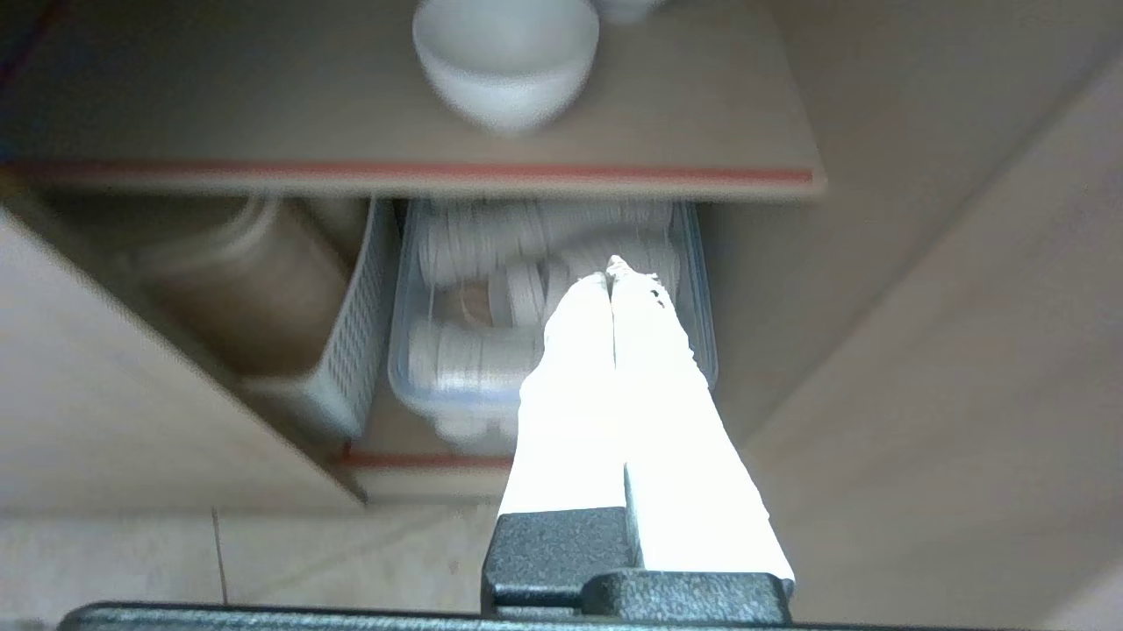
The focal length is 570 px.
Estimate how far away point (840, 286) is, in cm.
33.6
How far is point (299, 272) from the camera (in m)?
0.53
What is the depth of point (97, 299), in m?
0.26
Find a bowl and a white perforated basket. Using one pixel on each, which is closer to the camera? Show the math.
Bowl: at (504, 49), depth ≈ 39.4 cm
White perforated basket: at (325, 397), depth ≈ 55.9 cm
Comparison: 39.4 < 55.9
Answer: bowl
